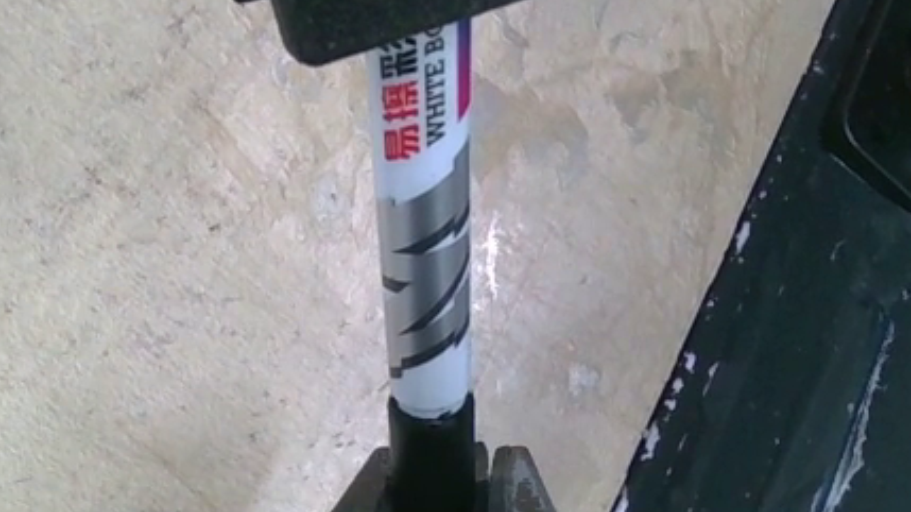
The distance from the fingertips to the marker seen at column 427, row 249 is 63 mm.
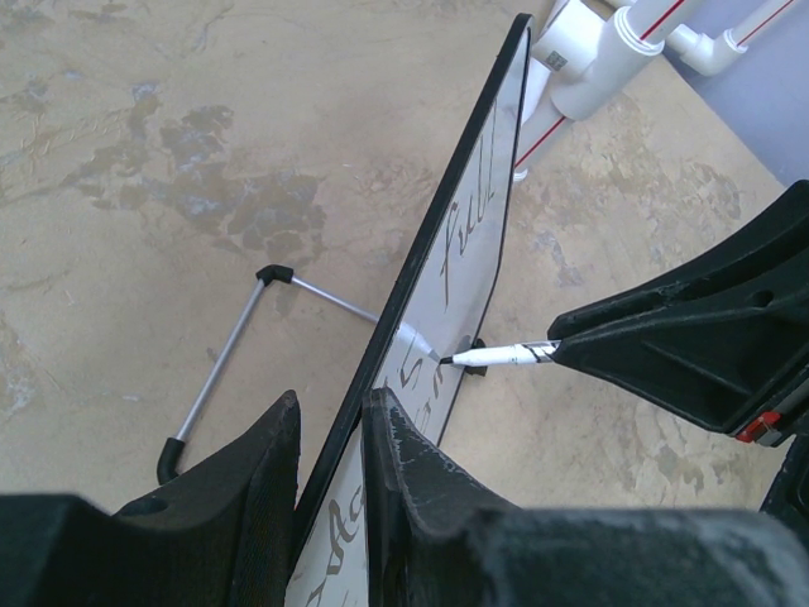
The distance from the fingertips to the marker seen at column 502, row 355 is 128 mm.
